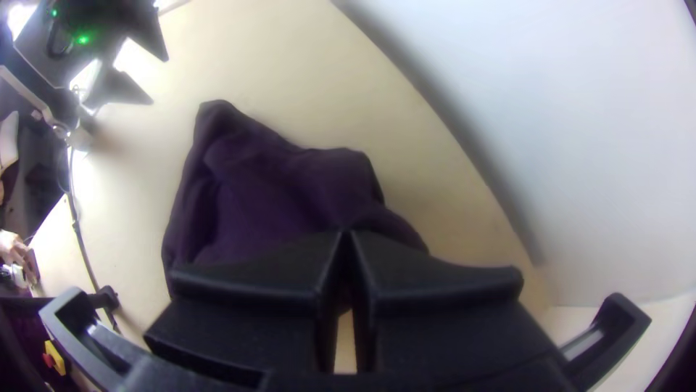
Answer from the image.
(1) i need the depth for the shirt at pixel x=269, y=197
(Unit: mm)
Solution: 308 mm
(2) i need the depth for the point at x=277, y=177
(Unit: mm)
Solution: 325 mm
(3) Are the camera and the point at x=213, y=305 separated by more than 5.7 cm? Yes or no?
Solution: no
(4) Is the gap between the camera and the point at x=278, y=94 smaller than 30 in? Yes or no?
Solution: yes
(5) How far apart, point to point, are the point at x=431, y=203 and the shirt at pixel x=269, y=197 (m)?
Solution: 0.272 m
